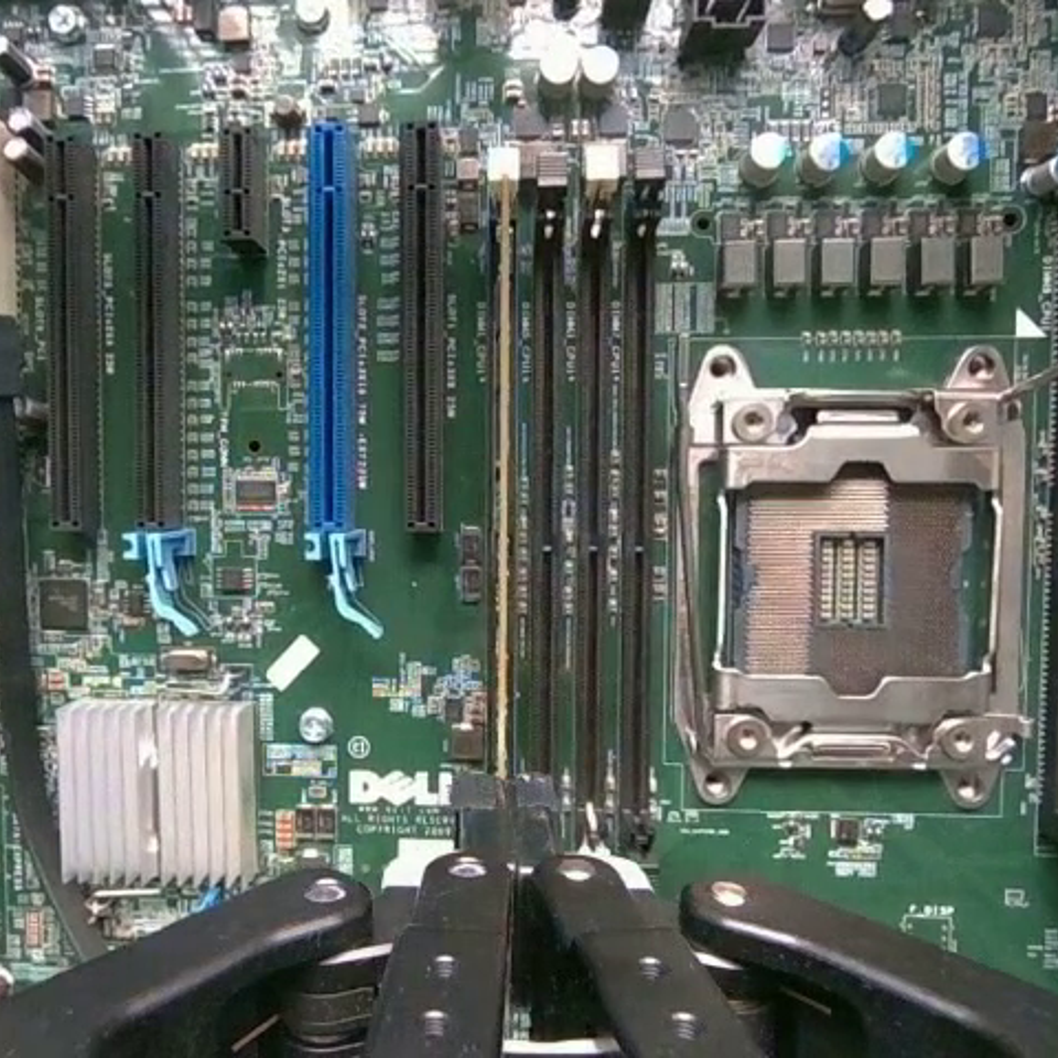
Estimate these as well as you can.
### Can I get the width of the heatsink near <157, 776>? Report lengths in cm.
5

